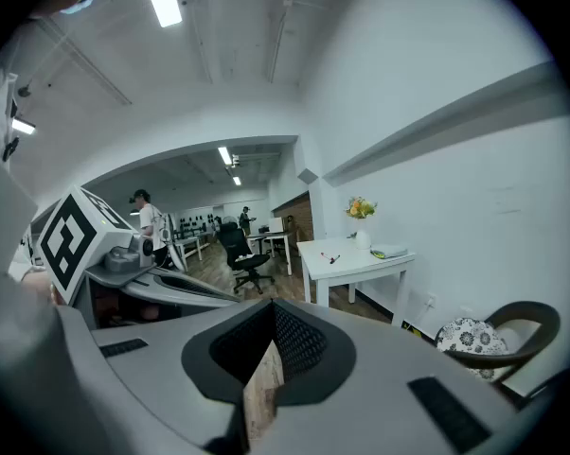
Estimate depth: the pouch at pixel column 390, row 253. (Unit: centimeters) Depth: 63.2 cm.
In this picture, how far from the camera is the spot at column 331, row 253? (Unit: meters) Approximately 0.909 m.
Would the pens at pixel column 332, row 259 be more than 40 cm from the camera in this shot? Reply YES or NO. YES
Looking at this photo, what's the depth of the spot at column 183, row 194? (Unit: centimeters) Roughly 452.3 cm.
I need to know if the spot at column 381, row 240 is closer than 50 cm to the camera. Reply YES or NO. NO
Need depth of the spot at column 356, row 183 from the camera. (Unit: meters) 1.388 m, roughly.
